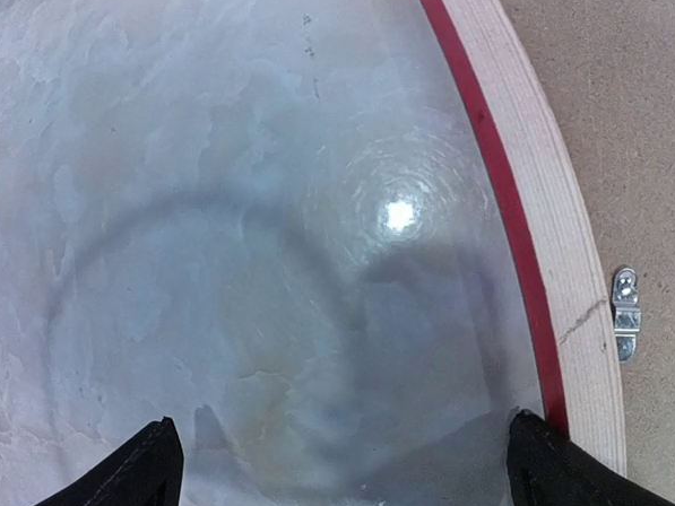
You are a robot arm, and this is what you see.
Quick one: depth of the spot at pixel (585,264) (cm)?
Depth: 7.9 cm.
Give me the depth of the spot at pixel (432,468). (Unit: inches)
4.0 in.
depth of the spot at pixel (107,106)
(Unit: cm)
Depth: 12.6 cm.
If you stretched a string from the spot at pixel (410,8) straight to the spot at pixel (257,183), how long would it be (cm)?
7.2 cm or so.
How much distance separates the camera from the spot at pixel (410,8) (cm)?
That's 10.6 cm.
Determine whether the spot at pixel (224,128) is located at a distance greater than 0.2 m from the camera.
no
